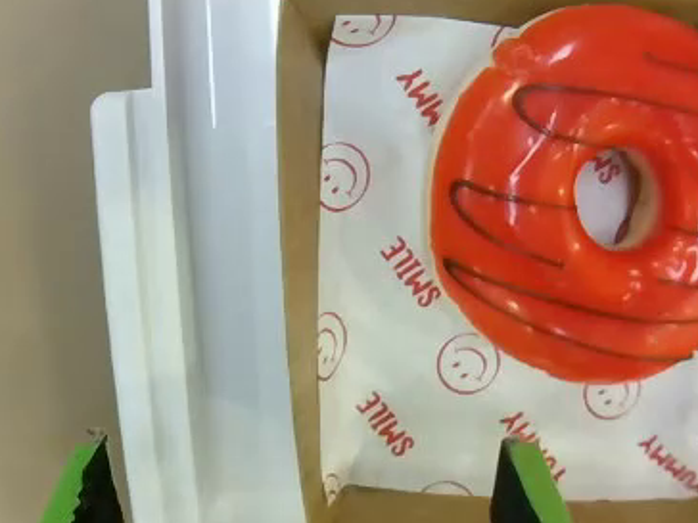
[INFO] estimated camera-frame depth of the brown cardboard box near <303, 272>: 0.18 m
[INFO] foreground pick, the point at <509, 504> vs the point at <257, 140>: The point at <509, 504>
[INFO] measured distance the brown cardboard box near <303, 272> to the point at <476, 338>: 0.05 m
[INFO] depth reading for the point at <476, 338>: 0.19 m
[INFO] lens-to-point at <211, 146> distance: 0.18 m
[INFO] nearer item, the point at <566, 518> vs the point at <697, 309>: The point at <566, 518>
